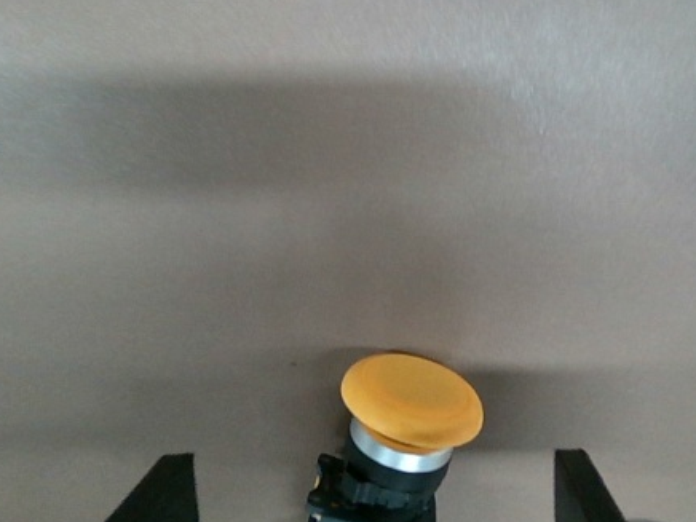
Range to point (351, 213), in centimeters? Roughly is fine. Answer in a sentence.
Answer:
Seen from the camera, point (351, 213) lies at a depth of 17 centimeters.
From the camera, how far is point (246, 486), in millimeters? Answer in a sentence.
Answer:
Measured from the camera, point (246, 486) is 195 millimeters away.
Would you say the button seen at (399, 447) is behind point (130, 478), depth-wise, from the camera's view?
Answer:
No.
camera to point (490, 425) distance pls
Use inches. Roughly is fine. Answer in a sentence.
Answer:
In this image, the depth of point (490, 425) is roughly 7 inches.
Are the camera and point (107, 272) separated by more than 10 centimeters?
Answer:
Yes.
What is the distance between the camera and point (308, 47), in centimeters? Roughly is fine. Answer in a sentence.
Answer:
Relative to the camera, point (308, 47) sits at a depth of 16 centimeters.
